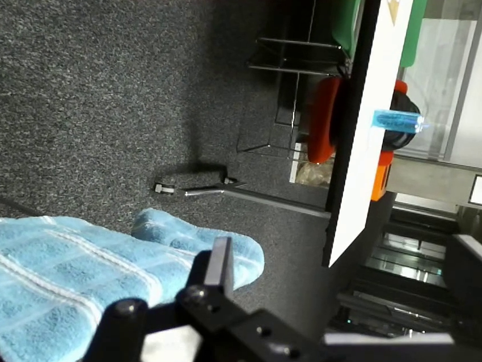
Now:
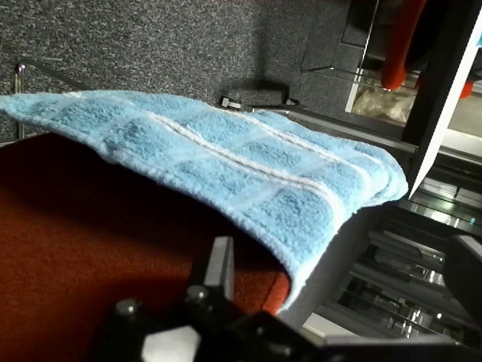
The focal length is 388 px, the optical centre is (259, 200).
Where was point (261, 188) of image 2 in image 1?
[37, 308]
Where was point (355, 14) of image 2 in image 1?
[285, 98]
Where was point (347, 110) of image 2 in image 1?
[292, 181]
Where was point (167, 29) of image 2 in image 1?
[93, 130]
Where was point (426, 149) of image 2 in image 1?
[336, 220]
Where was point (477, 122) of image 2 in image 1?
[410, 182]
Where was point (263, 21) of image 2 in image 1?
[192, 113]
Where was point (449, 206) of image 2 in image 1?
[415, 260]
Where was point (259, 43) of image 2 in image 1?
[190, 132]
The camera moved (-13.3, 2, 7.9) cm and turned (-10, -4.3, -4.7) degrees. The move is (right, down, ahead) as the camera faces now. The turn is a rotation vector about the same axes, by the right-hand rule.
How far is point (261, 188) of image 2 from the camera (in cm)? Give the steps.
Match in image 1: (37, 308)
Lens distortion: small
Without the rotation = (37, 308) rotated by (10, 4.3, 4.7) degrees = (75, 219)
Shift in x = 75 − 261 = -186 px
Pixels from centre = 75 − 259 = -184 px
Depth = (focal length × move right − pixels from centre × move ahead) ÷ shift = (388 × (-13.3) − (-184) × 7.9) ÷ (-186) = (-5160.4 − (-1453.6)) ÷ (-186) = -3706.8 ÷ (-186) = 19.9 cm
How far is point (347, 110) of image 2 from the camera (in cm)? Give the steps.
Match in image 1: (292, 181)
Lens distortion: small
Without the rotation = (292, 181) rotated by (10, 4.3, 4.7) degrees = (327, 115)
Shift in x = 327 − 347 = -20 px
Pixels from centre = 327 − 259 = 68 px
Depth = (focal length × move right − pixels from centre × move ahead) ÷ shift = (388 × (-13.3) − 68 × 7.9) ÷ (-20) = (-5160.4 − 537.2) ÷ (-20) = -5697.6 ÷ (-20) = 284.9 cm
